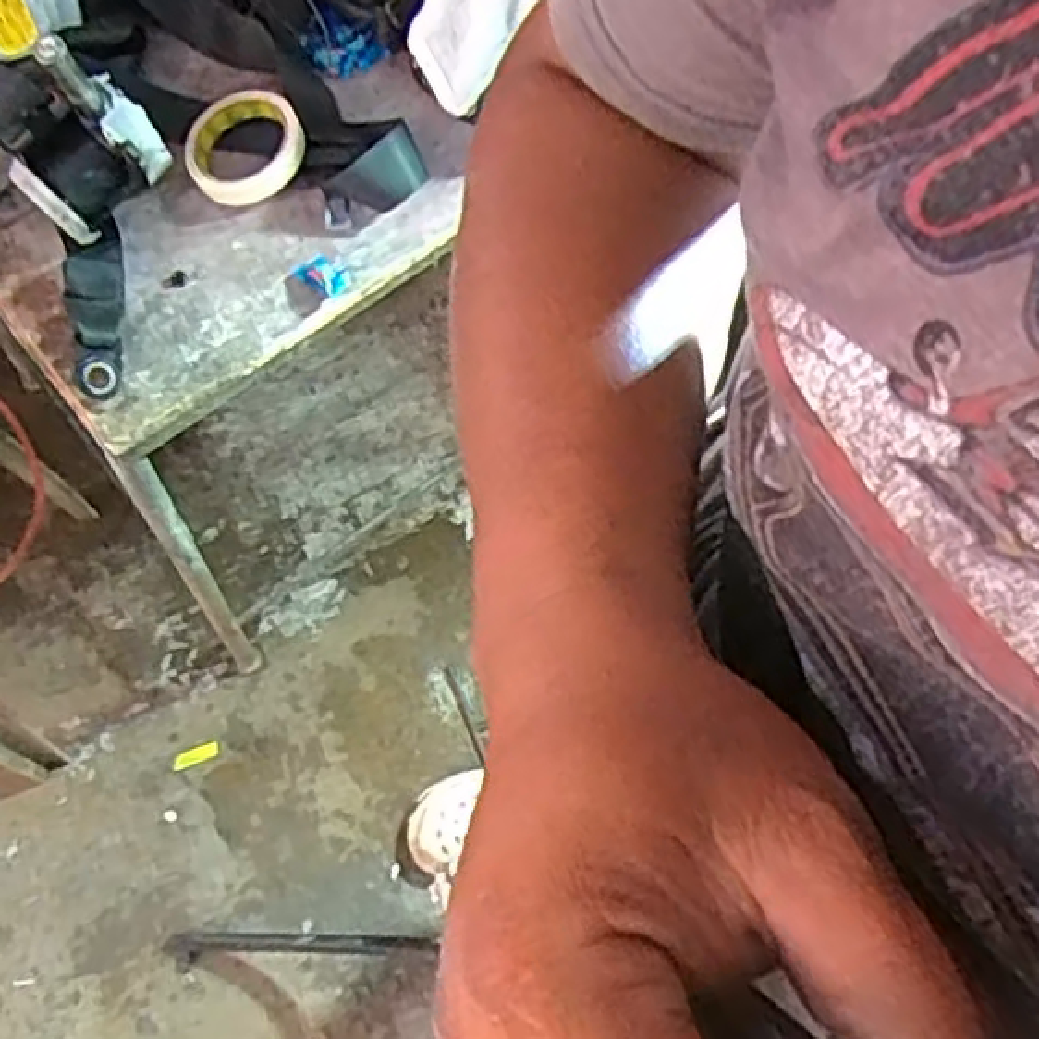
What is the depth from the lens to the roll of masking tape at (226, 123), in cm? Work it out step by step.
Edge pixels: (183, 149), (306, 149)
Real span across the view ≈ 10.1 cm
Apparent span = 306 − 183 = 123 px
Focal length ≈ 1070 px
Distance = focal length × real span / apparent span = 1070 × 10.1 / 123 = 87.9 cm
